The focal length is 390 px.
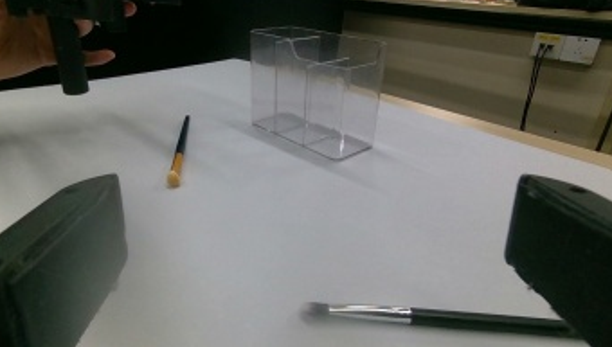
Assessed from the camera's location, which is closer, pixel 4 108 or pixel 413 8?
pixel 4 108

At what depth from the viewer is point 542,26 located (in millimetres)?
1245

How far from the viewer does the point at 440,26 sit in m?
1.436

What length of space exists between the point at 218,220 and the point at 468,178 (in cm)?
21.1

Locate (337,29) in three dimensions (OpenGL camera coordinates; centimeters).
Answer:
(11.6, 53.8, -145.2)

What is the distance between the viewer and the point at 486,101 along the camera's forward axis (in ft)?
4.711

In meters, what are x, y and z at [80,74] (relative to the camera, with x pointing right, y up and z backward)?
(-0.210, 0.092, -0.346)

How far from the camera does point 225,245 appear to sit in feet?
0.801

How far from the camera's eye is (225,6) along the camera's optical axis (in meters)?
0.953

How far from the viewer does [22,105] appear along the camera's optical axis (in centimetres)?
45.5

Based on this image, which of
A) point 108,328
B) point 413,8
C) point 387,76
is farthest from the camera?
point 387,76

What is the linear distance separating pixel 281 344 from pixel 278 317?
0.016 metres

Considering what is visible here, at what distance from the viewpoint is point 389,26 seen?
1.556 meters

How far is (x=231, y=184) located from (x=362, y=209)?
0.105 m

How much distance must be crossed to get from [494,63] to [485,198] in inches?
48.89

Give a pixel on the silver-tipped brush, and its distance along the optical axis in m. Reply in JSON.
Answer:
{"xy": [438, 315], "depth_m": 0.197}

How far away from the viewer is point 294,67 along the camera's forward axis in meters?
0.353

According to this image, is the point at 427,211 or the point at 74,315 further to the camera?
the point at 427,211
